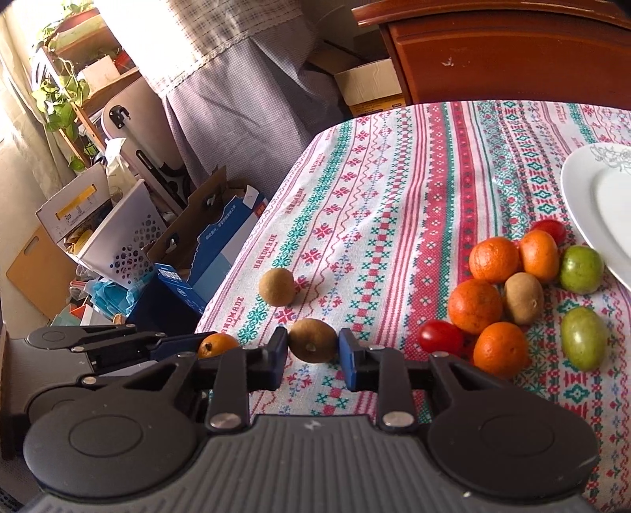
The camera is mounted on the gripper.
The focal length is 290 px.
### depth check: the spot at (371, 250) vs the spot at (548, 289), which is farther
The spot at (371, 250) is deeper.

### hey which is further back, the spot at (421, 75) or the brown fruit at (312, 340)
the spot at (421, 75)

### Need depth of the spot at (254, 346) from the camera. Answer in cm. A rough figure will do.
Looks like 20 cm.

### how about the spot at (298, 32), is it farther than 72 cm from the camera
nope

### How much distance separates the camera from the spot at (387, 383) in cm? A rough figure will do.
I'd say 7 cm.

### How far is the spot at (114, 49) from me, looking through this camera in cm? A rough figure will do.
About 56 cm.

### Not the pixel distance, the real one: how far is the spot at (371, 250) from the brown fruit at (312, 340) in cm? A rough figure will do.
The distance is about 11 cm.

